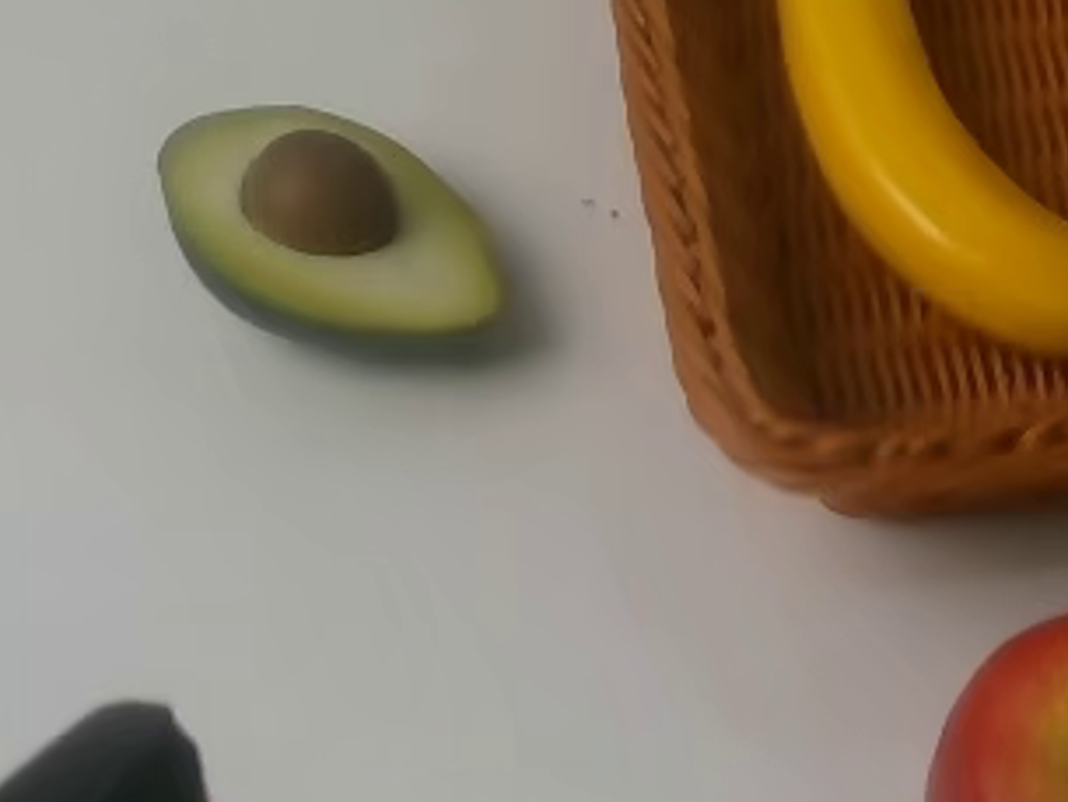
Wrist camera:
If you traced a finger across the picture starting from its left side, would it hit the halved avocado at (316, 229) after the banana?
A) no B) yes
A) no
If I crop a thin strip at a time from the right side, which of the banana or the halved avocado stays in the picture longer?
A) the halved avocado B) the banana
A) the halved avocado
